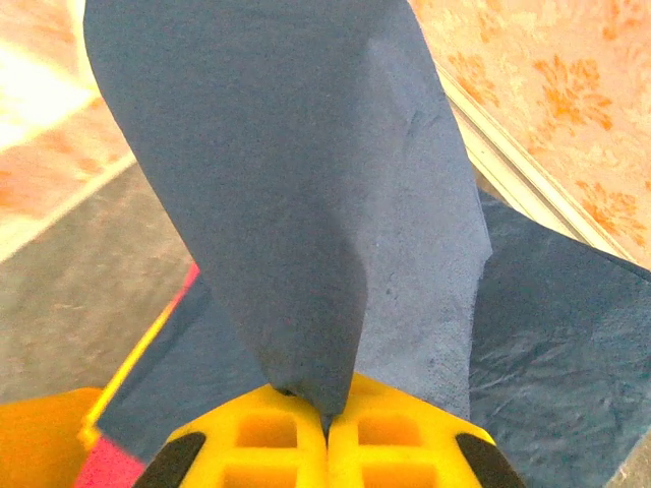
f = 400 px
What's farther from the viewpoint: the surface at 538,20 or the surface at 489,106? surface at 489,106
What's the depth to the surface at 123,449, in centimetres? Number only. 19.9
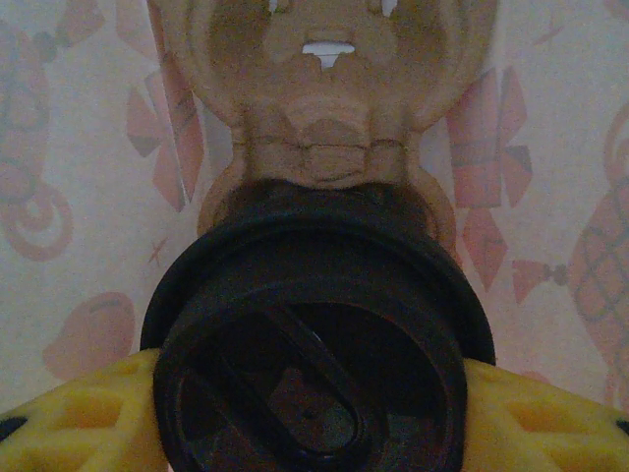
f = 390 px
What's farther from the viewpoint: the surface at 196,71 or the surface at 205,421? surface at 196,71
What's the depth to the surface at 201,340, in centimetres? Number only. 7.2
